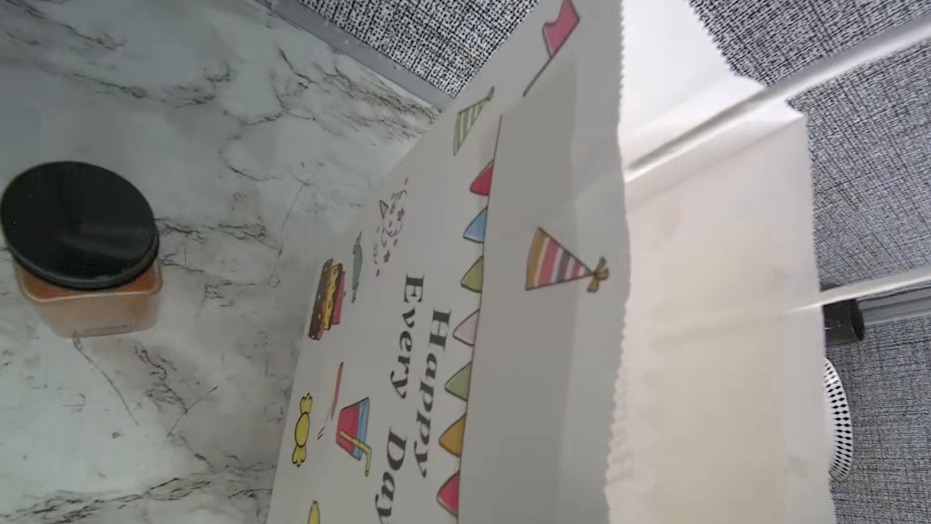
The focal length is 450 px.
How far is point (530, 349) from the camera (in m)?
0.11
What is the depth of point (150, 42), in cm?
27.7
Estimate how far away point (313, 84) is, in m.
0.34
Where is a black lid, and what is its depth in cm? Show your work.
Pixel: (78, 226)
Edges: (78, 162), (78, 289)
Apparent span = 289 − 162 = 127 px
Actual span ≈ 4.4 cm
Distance = focal length × actual span / apparent span = 450 × 4.4 / 127 = 15.6 cm
